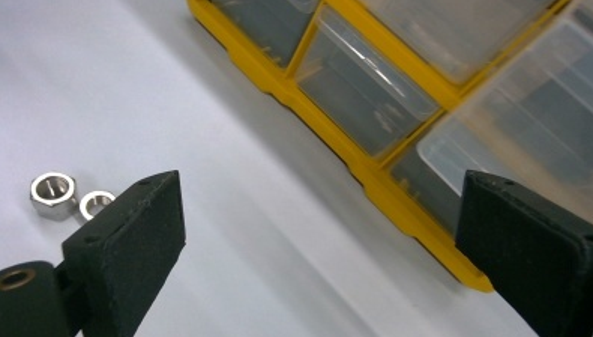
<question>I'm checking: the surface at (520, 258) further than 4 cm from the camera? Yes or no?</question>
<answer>Yes</answer>
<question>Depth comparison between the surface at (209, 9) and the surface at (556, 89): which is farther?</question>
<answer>surface at (209, 9)</answer>
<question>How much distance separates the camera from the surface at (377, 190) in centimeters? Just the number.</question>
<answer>29.0</answer>
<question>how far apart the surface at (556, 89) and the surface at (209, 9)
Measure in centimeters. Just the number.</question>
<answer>29.2</answer>
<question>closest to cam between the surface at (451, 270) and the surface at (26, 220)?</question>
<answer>surface at (26, 220)</answer>
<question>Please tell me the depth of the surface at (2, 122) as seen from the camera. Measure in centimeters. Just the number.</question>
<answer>20.8</answer>
